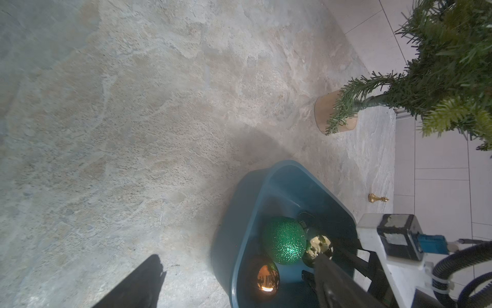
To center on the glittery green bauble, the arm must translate right.
